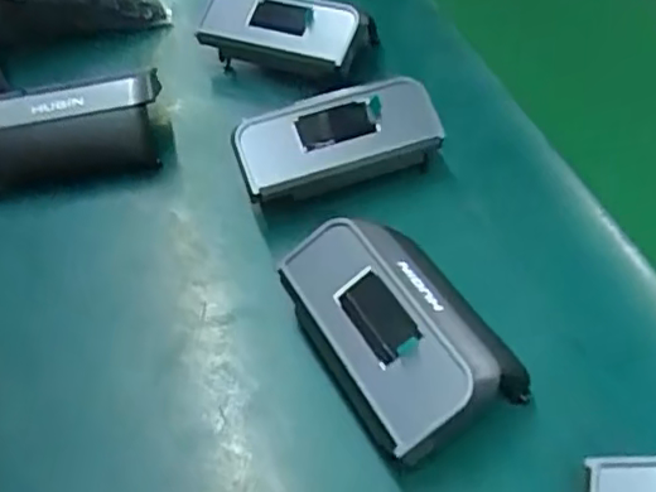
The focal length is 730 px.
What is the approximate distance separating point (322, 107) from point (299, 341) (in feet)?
0.29

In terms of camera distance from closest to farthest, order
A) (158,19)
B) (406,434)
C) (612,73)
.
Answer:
(406,434) < (158,19) < (612,73)

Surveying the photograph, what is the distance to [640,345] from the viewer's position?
21.4 cm

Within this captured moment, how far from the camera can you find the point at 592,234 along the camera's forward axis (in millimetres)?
238

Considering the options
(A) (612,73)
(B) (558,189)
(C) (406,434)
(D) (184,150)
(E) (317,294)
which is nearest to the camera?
(C) (406,434)

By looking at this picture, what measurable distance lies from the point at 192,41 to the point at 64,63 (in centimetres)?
6.0

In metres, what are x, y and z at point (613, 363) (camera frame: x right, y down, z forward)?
(0.084, 0.035, 0.215)

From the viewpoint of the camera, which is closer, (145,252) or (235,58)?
(145,252)

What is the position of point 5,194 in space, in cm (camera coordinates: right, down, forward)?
(-12.9, -2.1, 29.1)

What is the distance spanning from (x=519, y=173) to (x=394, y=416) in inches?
4.63

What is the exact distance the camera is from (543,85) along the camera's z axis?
0.77 m

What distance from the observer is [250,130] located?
0.26 m

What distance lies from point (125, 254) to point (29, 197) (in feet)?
0.18

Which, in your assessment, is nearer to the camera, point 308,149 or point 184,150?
point 308,149

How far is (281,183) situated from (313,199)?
0.01 metres

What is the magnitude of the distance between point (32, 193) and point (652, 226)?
936mm

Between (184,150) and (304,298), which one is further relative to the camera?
(184,150)

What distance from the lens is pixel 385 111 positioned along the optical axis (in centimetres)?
26.5

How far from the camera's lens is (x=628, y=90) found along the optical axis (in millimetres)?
818

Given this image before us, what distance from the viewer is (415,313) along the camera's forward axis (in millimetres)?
202

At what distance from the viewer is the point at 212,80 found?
13.37 inches

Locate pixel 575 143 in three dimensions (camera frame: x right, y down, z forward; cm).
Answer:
(30.1, -12.5, 88.6)

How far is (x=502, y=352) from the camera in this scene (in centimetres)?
20.4
